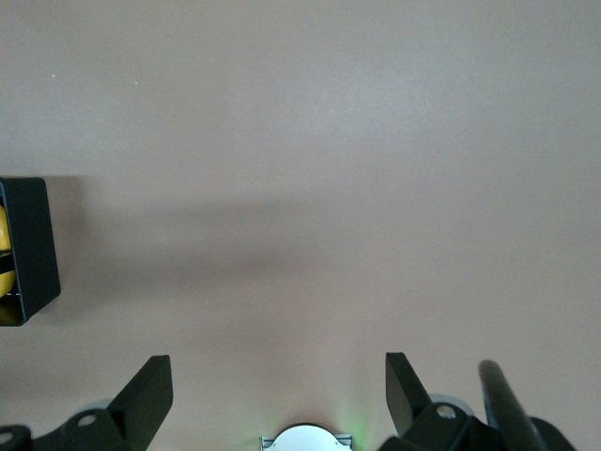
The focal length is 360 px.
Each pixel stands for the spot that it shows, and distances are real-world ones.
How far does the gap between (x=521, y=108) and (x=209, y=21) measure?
1.708ft

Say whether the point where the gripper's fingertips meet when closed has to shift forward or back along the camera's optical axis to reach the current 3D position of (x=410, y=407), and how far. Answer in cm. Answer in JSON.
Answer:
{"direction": "back", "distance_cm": 5.1}

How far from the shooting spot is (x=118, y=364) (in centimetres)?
71.0

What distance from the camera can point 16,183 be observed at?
1.836 feet

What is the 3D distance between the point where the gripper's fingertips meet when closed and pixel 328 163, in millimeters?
483

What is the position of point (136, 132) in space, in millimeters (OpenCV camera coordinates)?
(-281, -159, 611)

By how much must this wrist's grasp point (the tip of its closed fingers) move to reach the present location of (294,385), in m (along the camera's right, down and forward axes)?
(-0.006, 0.251, 0.546)

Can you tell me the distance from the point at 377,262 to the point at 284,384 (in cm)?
30.6

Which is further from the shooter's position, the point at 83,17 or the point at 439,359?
the point at 439,359

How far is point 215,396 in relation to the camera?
28.34 inches

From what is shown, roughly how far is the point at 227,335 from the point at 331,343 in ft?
0.65

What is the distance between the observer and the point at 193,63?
58.5cm

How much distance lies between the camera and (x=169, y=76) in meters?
0.59

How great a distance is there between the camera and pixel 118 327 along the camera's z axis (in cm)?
69.2

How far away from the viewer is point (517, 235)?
0.63 meters

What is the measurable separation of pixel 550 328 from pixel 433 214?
12.47 inches

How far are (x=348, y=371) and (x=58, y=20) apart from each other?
0.79 meters

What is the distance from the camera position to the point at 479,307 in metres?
0.66

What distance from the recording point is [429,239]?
63.8cm

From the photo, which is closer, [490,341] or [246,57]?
[246,57]

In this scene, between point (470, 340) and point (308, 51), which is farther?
point (470, 340)

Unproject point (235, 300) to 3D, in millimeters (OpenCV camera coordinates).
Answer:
(-125, 136, 674)

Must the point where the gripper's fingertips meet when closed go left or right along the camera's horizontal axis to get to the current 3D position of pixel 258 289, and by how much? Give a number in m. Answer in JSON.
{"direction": "left", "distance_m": 0.070}

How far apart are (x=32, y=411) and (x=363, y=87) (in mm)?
902

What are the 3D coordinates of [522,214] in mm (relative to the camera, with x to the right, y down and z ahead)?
(380, -21, 624)
